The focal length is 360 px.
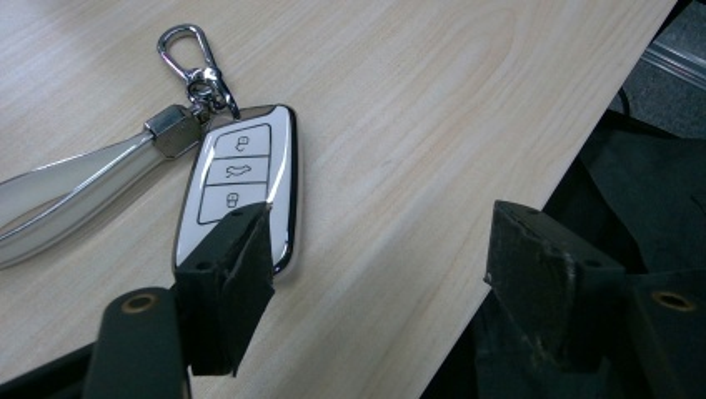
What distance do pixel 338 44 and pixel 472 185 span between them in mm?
89

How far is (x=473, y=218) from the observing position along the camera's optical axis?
0.447 ft

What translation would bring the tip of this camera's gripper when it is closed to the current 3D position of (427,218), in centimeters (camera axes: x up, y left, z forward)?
(0.0, -1.8, 2.2)

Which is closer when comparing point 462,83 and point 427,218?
point 427,218

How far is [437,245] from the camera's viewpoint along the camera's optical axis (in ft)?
0.432

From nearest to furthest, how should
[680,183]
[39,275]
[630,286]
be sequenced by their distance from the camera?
[630,286]
[39,275]
[680,183]

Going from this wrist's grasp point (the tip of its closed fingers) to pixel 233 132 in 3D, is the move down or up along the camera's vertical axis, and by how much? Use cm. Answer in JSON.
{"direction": "up", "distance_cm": 3.2}

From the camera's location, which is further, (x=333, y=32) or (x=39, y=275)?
(x=333, y=32)

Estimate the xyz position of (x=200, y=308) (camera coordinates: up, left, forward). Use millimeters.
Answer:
(-20, 28, 66)

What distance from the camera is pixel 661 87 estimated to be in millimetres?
1095

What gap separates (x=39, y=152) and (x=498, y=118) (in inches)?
7.38

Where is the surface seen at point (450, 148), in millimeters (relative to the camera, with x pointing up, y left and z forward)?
(21, -40, 147)

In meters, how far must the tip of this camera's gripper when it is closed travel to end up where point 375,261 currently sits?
0.021

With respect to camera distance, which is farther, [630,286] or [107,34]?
[107,34]

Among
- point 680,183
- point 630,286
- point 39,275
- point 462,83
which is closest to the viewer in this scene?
point 630,286

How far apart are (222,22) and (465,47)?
115mm

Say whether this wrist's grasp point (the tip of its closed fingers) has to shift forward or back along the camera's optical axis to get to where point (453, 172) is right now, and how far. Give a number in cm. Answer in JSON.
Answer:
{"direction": "forward", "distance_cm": 3.0}

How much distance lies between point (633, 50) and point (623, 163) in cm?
12.4

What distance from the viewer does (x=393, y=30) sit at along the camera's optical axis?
0.171 meters

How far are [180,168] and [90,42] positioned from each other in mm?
83

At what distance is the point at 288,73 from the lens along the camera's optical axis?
159 millimetres

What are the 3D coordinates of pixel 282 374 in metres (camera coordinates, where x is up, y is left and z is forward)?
(-0.056, 0.023, 0.114)

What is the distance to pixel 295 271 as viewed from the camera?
0.416ft

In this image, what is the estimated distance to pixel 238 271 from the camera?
7.3cm

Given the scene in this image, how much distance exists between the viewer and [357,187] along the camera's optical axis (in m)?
0.140

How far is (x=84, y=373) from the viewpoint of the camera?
0.060 meters

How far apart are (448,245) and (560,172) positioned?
0.188 feet
